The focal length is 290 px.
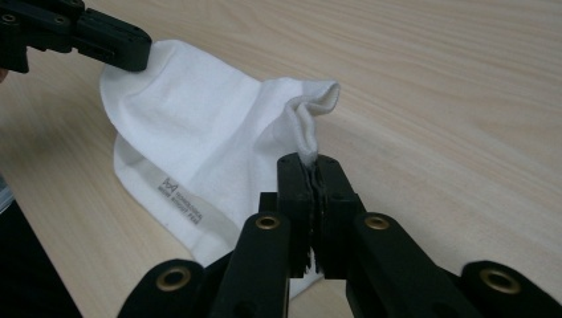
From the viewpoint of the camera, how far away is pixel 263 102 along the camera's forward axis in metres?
0.17

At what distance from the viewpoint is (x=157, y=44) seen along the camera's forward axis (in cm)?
19.3

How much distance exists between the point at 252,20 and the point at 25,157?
0.783ft

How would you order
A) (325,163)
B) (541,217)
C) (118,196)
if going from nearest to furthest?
(325,163), (541,217), (118,196)

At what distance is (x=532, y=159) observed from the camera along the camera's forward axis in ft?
0.54

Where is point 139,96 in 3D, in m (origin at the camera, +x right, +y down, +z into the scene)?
(-0.091, -0.040, 0.185)

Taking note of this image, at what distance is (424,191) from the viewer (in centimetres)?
16.7

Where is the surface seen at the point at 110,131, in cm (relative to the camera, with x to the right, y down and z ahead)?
(-14.5, -2.3, 24.5)

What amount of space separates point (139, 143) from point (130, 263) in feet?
0.25

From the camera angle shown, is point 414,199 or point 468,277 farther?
point 414,199

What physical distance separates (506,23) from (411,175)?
0.484 ft

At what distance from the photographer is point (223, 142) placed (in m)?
0.18

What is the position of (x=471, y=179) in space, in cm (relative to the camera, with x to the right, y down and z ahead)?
(11.0, 1.2, 16.5)

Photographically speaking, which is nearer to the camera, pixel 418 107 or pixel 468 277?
pixel 468 277

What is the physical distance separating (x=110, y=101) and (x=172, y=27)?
151 mm

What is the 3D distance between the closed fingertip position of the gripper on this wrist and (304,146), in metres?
0.01

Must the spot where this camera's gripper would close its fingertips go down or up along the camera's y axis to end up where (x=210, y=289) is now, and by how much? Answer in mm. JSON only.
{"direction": "down", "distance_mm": 20}

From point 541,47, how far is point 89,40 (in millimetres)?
295

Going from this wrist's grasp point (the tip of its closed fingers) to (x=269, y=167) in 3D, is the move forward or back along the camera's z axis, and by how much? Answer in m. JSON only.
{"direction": "forward", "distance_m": 0.022}

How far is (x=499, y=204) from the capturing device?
15.5 cm

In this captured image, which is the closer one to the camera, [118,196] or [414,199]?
[414,199]

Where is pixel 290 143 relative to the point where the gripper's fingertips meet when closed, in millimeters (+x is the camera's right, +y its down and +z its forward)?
(-5, -13, 5)

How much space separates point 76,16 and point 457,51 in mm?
262

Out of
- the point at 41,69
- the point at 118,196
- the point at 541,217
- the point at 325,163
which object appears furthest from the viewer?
the point at 41,69

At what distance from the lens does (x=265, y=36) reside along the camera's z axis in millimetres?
261

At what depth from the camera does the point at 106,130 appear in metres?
0.25

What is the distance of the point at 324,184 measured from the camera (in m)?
0.08
